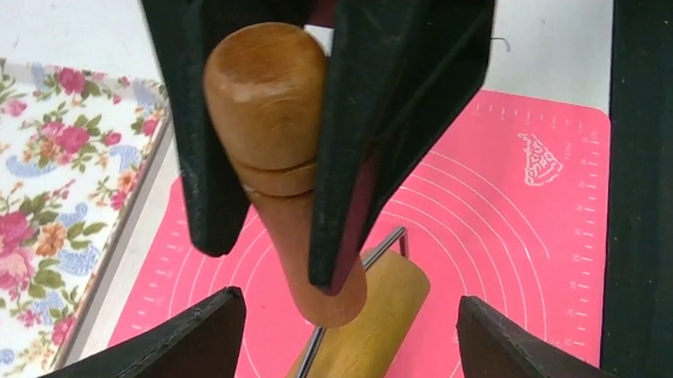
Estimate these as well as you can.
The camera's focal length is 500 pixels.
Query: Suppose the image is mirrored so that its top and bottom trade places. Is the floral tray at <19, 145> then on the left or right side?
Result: Left.
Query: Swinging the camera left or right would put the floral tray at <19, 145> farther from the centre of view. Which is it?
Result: Right.
